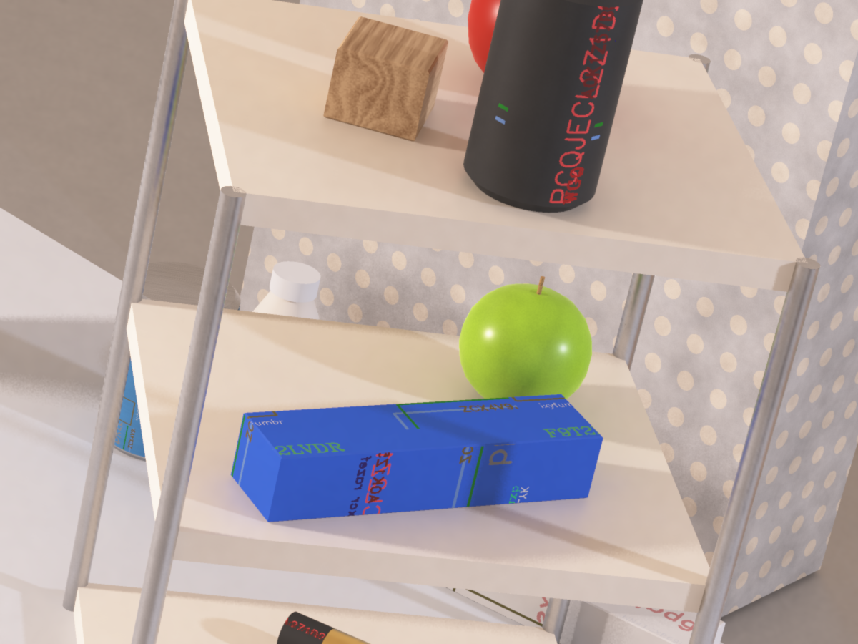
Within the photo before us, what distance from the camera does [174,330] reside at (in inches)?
76.05

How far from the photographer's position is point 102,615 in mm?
2012

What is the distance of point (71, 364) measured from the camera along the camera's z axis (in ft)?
7.581

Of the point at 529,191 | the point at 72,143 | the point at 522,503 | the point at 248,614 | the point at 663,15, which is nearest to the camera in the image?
the point at 529,191

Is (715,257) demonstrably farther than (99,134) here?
No

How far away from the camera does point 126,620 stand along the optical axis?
201.2 cm

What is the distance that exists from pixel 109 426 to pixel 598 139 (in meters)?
0.418

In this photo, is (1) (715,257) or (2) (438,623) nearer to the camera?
(1) (715,257)

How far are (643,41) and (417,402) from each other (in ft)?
5.527

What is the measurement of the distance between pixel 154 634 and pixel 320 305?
217.1cm

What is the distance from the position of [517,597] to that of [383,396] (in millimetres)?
260

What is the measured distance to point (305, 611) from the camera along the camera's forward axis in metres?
2.061

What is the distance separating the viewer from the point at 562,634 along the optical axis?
211.7 centimetres

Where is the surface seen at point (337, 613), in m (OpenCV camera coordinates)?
(-0.054, 0.172, 2.066)

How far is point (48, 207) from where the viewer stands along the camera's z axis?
14.023ft

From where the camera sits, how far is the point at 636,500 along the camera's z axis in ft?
6.124

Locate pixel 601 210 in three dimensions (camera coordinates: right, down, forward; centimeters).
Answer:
(8.5, -5.5, 172.6)
